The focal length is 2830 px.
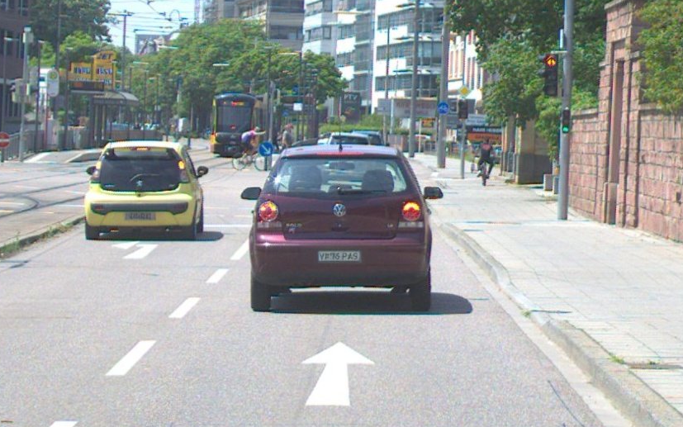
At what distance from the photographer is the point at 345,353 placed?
19.5m

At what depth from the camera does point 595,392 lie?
16.7 m

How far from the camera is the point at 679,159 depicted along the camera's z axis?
4250cm

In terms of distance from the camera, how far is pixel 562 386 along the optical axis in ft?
56.1

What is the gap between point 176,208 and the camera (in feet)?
135

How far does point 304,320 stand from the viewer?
23.4m

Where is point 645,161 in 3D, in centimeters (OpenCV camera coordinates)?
(506, -86, 4696)

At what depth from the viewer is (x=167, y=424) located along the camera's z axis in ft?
48.6

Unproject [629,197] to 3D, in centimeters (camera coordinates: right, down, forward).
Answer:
(512, -28, 5026)

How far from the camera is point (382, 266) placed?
24264 mm

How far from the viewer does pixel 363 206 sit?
79.4 ft

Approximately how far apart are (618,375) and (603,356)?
4.50ft

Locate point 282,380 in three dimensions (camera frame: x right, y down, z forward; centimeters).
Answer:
(-36, 102, 1742)
